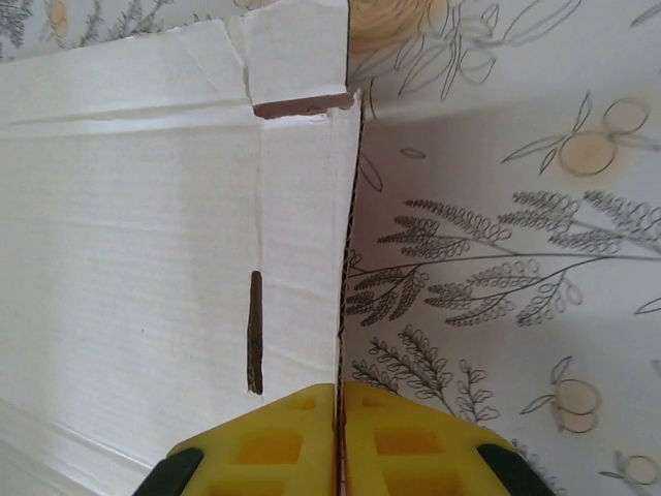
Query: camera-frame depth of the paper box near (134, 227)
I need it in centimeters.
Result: Looking through the camera, the paper box near (134, 227) is about 15.6 centimeters away.
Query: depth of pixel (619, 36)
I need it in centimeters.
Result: Looking through the camera, pixel (619, 36) is about 9.4 centimeters away.
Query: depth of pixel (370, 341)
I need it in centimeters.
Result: Looking through the camera, pixel (370, 341) is about 12.3 centimeters away.
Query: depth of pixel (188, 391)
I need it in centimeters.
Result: Looking through the camera, pixel (188, 391) is about 15.0 centimeters away.
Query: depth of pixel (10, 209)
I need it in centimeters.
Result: Looking through the camera, pixel (10, 209) is about 19.4 centimeters away.
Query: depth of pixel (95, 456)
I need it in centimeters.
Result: Looking through the camera, pixel (95, 456) is about 17.9 centimeters away.
